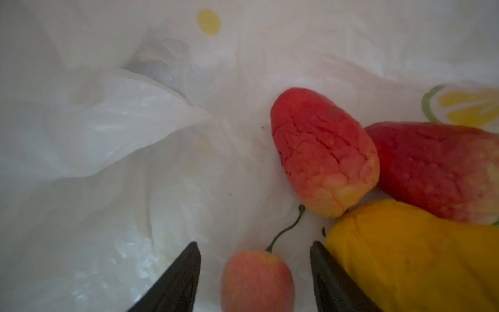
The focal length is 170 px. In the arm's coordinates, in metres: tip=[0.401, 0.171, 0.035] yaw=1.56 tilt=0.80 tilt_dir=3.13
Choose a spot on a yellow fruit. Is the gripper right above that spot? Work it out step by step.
Yellow fruit: at (420, 261)
Where the gripper would land: (252, 251)
Gap right in the image ≈ 0.065 m
Gap up in the image ≈ 0.001 m
Image right, in the arm's axes = (cos(yaw), sin(yaw)) = (cos(1.56), sin(1.56)) = (0.011, 1.000)
Image up, in the arm's axes = (-sin(yaw), cos(yaw)) = (-1.000, 0.011)
Move = gap right * image right + gap up * image up = 0.065 * (0.011, 1.000) + 0.001 * (-1.000, 0.011) = (0.000, 0.065) m
Goal = tip + move = (0.401, 0.171) + (0.000, 0.065) = (0.401, 0.236) m
Length of the move = sqrt(0.000^2 + 0.065^2) = 0.065 m
Lined up (within 0.02 m)? 0.065 >= 0.02, so no
